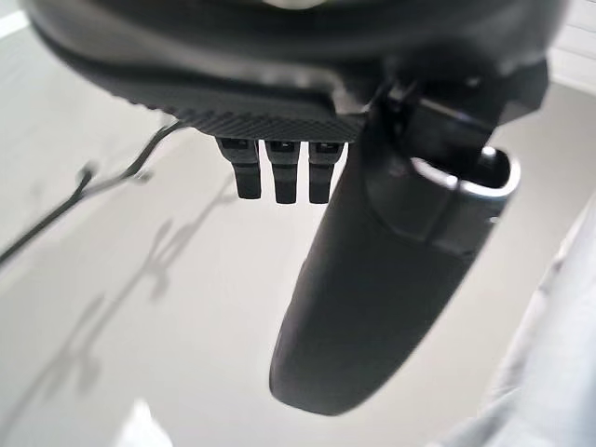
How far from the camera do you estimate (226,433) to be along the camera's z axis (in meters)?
0.432

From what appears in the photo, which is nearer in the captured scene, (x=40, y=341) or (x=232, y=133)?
(x=232, y=133)

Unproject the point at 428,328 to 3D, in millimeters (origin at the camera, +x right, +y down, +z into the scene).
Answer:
(33, 26, 78)

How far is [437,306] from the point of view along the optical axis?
0.074 m

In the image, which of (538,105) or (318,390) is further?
(318,390)

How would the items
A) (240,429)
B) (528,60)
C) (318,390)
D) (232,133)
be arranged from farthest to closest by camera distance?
(240,429) → (318,390) → (232,133) → (528,60)

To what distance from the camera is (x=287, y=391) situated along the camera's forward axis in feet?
0.356

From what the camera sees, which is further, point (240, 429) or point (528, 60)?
point (240, 429)

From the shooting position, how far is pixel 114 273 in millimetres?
594

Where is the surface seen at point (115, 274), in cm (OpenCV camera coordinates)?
(-41.0, 8.3, 59.2)

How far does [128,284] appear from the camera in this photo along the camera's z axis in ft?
1.902

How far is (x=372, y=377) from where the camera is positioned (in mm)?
95

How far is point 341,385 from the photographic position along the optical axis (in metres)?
0.101

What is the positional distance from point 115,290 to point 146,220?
0.579ft

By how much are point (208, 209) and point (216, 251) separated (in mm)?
124

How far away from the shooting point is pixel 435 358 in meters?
0.476

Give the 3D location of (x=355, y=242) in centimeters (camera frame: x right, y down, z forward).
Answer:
(1.1, 0.2, 6.8)

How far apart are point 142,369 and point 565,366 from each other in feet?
1.862

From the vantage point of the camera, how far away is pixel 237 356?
498mm

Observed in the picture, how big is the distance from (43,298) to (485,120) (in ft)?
2.537

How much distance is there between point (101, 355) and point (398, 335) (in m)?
0.606

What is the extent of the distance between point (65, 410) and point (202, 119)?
0.618m

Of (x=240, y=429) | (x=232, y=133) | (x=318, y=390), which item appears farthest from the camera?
(x=240, y=429)
